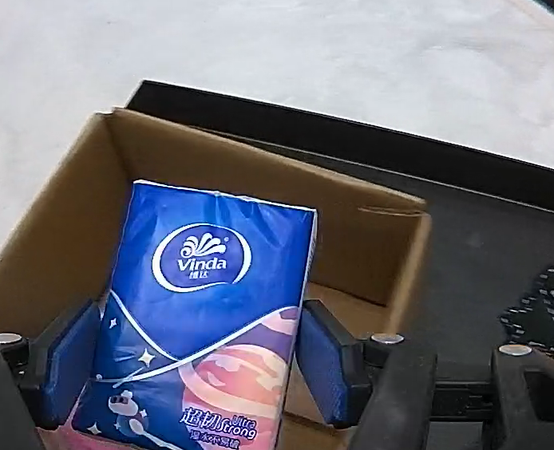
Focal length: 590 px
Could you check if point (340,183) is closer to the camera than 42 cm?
yes
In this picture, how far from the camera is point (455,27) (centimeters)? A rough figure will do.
42 cm or so.
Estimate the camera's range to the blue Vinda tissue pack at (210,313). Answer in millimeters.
Maybe 132 mm.
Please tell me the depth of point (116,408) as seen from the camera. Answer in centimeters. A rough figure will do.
Roughly 13 cm from the viewpoint.
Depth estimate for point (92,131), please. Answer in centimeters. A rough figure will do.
I'd say 26 cm.
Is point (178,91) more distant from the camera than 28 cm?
yes
